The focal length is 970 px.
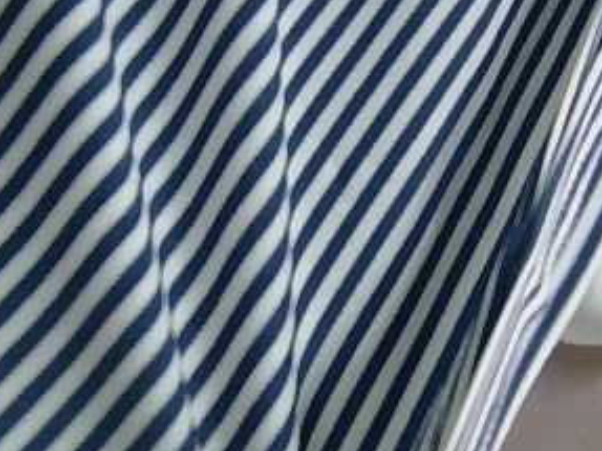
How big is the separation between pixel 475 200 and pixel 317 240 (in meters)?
0.035

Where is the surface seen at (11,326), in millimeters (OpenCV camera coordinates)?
(-49, 17, 159)

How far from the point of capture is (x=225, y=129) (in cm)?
18.0

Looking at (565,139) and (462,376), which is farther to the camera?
(565,139)

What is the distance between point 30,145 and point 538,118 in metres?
0.105

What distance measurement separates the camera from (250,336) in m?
0.175

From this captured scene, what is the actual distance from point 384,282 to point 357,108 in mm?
36

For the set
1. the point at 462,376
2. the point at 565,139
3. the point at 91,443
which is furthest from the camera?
the point at 565,139

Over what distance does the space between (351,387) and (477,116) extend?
0.064 m

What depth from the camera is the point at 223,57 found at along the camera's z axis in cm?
18.3

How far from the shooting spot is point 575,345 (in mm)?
228

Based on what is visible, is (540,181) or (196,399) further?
(540,181)

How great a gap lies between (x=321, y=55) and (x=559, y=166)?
0.178 feet

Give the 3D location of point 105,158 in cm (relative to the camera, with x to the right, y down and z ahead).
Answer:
(-3.4, -1.2, 16.8)

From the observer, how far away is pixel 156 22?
0.184m

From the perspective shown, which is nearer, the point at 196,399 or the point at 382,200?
the point at 196,399

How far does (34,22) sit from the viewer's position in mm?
170

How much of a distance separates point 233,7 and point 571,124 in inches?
2.98

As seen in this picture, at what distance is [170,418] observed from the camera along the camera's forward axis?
0.163 meters

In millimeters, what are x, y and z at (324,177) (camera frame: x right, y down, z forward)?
(4, -9, 193)

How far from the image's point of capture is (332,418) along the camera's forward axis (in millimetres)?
182

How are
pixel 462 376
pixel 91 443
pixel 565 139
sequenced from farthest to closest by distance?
1. pixel 565 139
2. pixel 462 376
3. pixel 91 443

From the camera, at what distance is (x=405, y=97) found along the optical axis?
20.3 cm
